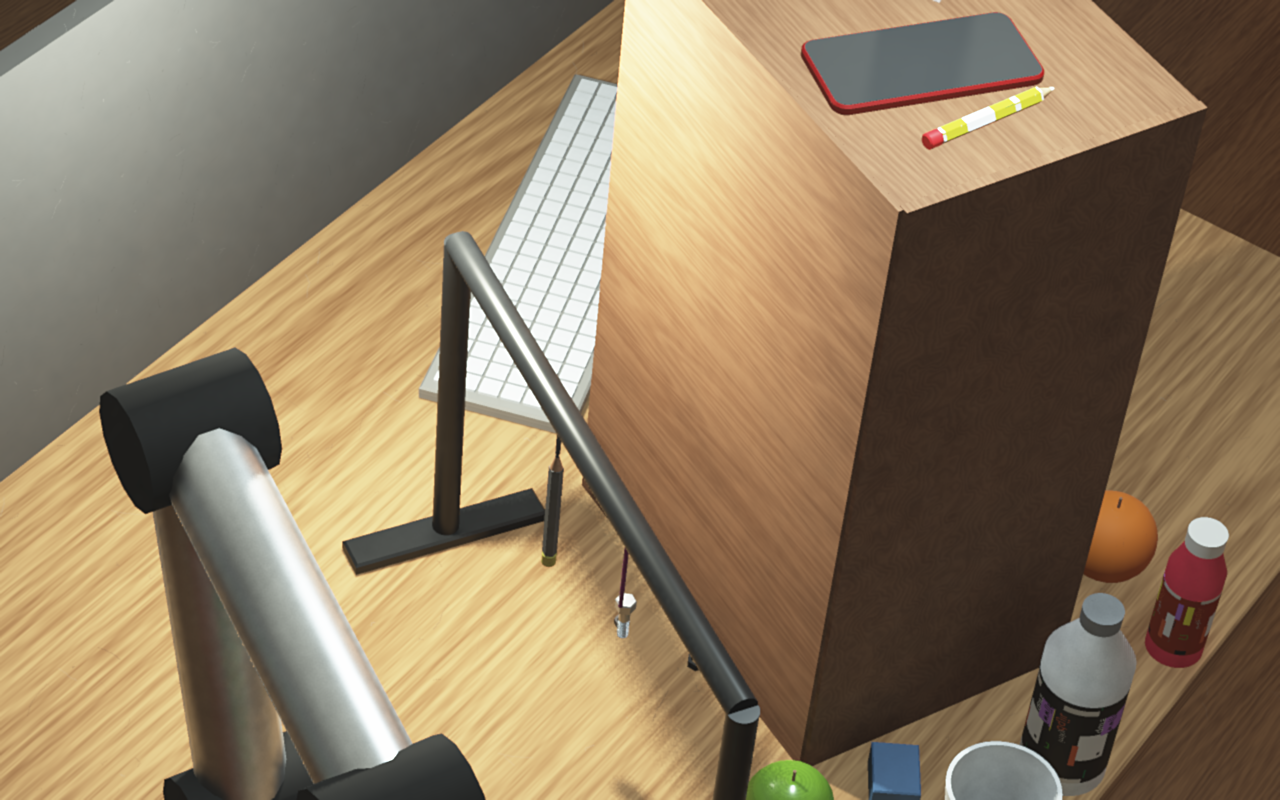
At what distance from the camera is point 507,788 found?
87.08 inches

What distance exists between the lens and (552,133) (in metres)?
2.72

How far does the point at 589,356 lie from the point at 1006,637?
1.472 ft

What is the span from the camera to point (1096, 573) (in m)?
2.37

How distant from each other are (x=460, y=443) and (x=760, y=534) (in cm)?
26.1

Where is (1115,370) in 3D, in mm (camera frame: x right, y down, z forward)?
(328, -20, 2109)

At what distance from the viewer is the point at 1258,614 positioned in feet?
11.89

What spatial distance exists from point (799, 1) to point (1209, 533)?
1.795 feet

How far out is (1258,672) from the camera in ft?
11.68

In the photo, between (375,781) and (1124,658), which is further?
(1124,658)

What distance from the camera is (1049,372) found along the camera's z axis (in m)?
2.07

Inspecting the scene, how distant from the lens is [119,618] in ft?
7.54

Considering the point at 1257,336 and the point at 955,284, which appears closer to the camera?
the point at 955,284

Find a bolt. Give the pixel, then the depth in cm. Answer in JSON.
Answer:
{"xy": [625, 614], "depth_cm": 204.8}

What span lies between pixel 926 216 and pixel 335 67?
785mm

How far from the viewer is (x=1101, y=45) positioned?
6.553 ft

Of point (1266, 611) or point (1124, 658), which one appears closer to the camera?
point (1124, 658)

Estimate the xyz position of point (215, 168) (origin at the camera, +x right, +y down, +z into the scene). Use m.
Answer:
(-0.338, -0.184, 2.434)

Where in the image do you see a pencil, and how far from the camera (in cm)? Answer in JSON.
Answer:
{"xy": [552, 512], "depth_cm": 211.8}
